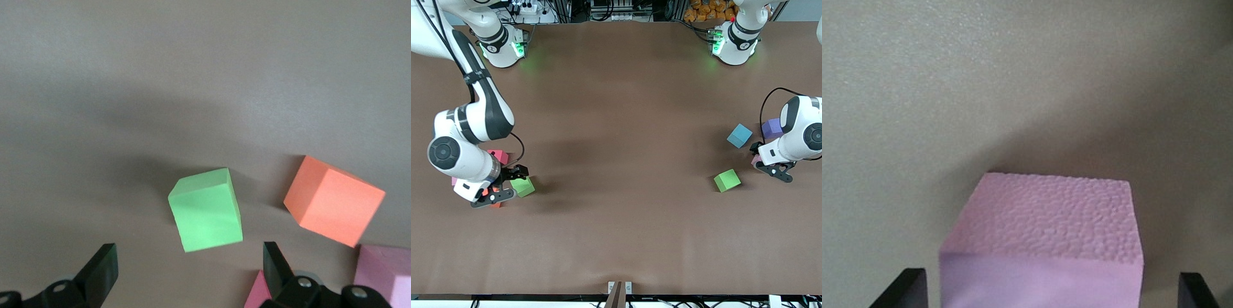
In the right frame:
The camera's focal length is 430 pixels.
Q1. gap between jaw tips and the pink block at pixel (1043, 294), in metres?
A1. About 0.040 metres

